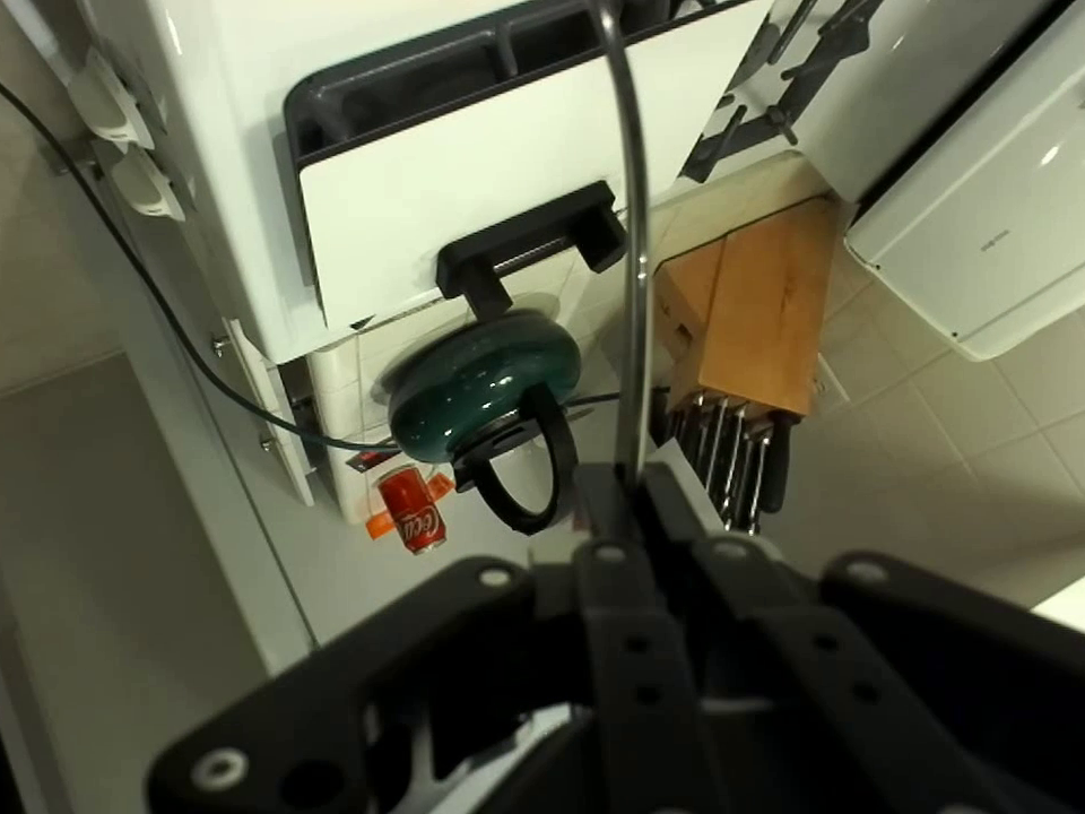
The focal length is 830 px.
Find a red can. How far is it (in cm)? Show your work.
Pixel: (401, 484)
Edge pixels: (394, 471), (431, 548)
Span in the image = sqrt((431 - 394)^2 + (548 - 471)^2) = 85 px
Actual span ≈ 12.8 cm
Distance from the camera = focal length * actual span / span in the image = 830 * 12.8 / 85 = 125.0 cm
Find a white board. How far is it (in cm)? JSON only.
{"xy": [477, 165], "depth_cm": 50.9}
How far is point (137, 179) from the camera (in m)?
0.524
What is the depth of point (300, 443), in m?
1.132
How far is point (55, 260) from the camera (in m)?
2.035
